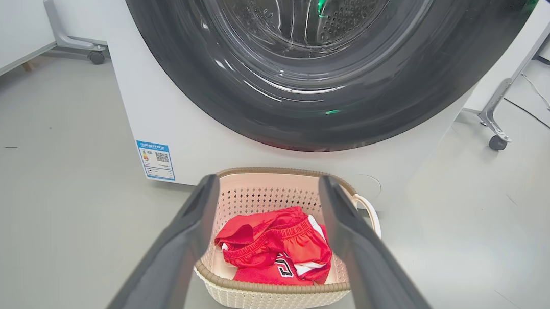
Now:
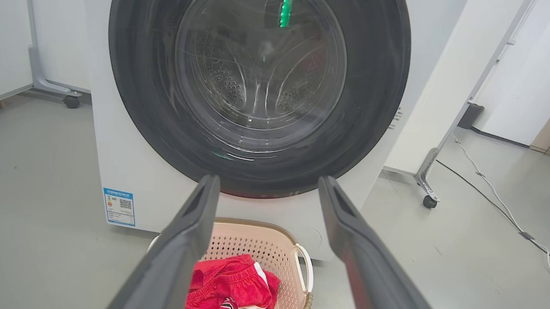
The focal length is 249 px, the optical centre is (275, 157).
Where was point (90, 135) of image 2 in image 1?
[119, 89]
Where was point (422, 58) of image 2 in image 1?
out of view
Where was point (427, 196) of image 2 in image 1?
[495, 136]
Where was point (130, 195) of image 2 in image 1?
[165, 147]
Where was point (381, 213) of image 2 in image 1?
[440, 157]
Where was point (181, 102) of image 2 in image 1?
[209, 30]
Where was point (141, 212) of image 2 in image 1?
[180, 166]
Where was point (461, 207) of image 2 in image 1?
[532, 148]
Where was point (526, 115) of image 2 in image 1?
out of view
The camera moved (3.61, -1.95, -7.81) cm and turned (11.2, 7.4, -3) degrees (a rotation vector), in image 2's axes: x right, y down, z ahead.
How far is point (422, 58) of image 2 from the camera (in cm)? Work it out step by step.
Same point in image 1: out of view, so can't triangulate
Depth ≈ 40.7 cm
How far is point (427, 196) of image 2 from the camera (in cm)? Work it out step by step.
Same point in image 1: (495, 136)
Lens distortion: too large to triangulate
Depth ≈ 113.2 cm
